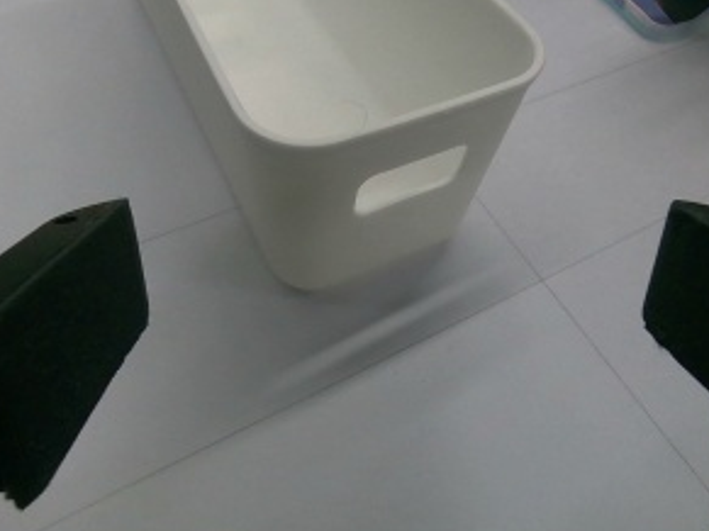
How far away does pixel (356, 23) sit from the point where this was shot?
27.5cm

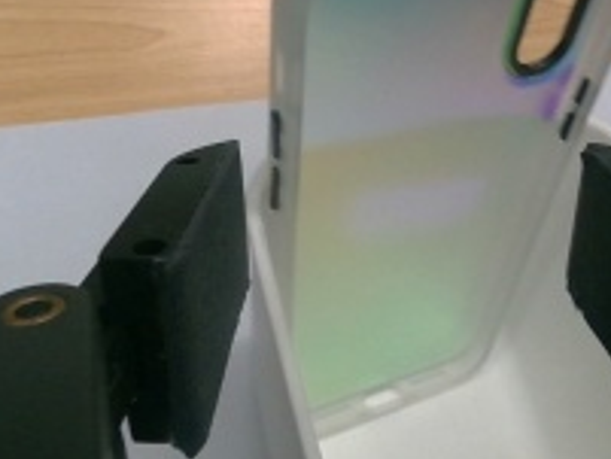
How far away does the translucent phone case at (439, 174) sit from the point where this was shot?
16.1cm

